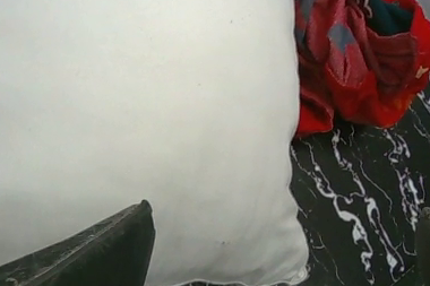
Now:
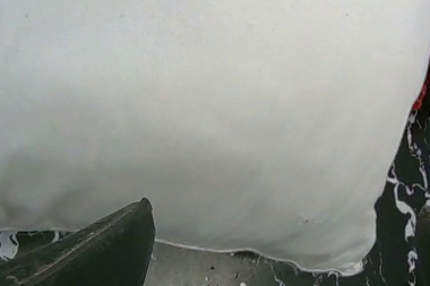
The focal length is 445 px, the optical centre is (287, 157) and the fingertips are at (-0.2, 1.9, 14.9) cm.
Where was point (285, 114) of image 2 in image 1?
[171, 167]
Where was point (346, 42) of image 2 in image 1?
[205, 103]
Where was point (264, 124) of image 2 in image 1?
[156, 177]
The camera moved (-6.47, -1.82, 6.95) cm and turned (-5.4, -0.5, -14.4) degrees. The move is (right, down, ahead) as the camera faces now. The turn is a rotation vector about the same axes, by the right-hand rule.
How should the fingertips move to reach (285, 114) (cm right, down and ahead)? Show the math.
Same point in image 1: (171, 167)
Lens distortion: small
With the camera's turn undone = (171, 167) rotated by (5.4, 0.5, 14.4) degrees = (181, 97)
Shift in x = 181 - 285 = -104 px
Pixels from centre = 181 - 287 = -106 px
Depth = (focal length * move right - pixels from centre * move ahead) / shift = (445 * (-6.47) - (-106) * 6.95) / (-104) = (-2879.15 - (-736.7)) / (-104) = -2142.45 / (-104) = 20.6 cm
Right of the camera = (x - centre x) * depth / focal length = (285 - 287) * 20.6 / 445 = -0.1 cm
Down from the camera = (y - centre y) * depth / focal length = (114 - 157) * 20.6 / 445 = -2.0 cm
Offset = (right, down, depth) - fingertips = (-0.1, -2.0, 20.6) - (-0.2, 1.9, 14.9) = (0.1, -3.9, 5.7) cm
Is that point where the fingertips would close? no
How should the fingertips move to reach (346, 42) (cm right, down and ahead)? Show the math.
Same point in image 1: (205, 103)
Lens distortion: small
With the camera's turn undone = (205, 103) rotated by (5.4, 0.5, 14.4) degrees = (229, 42)
Shift in x = 229 - 346 = -117 px
Pixels from centre = 229 - 287 = -58 px
Depth = (focal length * move right - pixels from centre * move ahead) / shift = (445 * (-6.47) - (-58) * 6.95) / (-117) = (-2879.15 - (-403.1)) / (-117) = -2476.05 / (-117) = 21.2 cm
Right of the camera = (x - centre x) * depth / focal length = (346 - 287) * 21.2 / 445 = 2.8 cm
Down from the camera = (y - centre y) * depth / focal length = (42 - 157) * 21.2 / 445 = -5.5 cm
Offset = (right, down, depth) - fingertips = (2.8, -5.5, 21.2) - (-0.2, 1.9, 14.9) = (3.0, -7.4, 6.3) cm
Is that point where the fingertips would close? no
